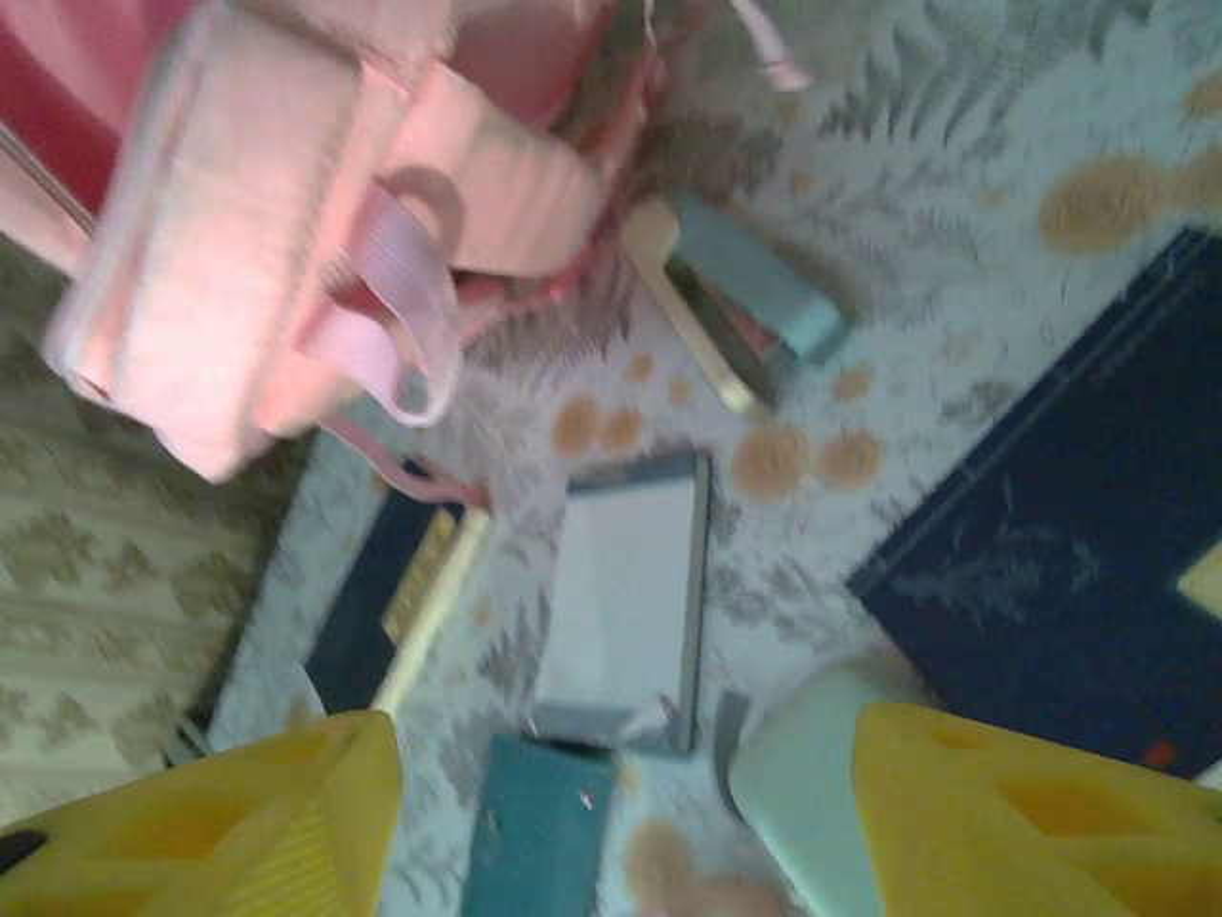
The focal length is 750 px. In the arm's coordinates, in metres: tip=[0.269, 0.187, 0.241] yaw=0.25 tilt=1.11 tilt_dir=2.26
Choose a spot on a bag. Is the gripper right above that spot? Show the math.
Bag: at (329, 153)
Spot straight below the gripper: (1072, 812)
Gap right in the image ≈ -0.089 m
Gap up in the image ≈ 0.165 m
Image right, in the arm's axes = (cos(yaw), sin(yaw)) = (cos(0.25), sin(0.25)) = (0.969, 0.247)
Image up, in the arm's axes = (-sin(yaw), cos(yaw)) = (-0.247, 0.969)
Move = gap right · image right + gap up · image up = -0.089 · (0.969, 0.247) + 0.165 · (-0.247, 0.969) = (-0.127, 0.138) m
Target = tip + move = (0.269, 0.187) + (-0.127, 0.138) = (0.142, 0.325) m
Length of the move = √((-0.127)² + 0.138²) = 0.188 m
Lined up (within 0.02 m)? 0.188 ≥ 0.02, so no
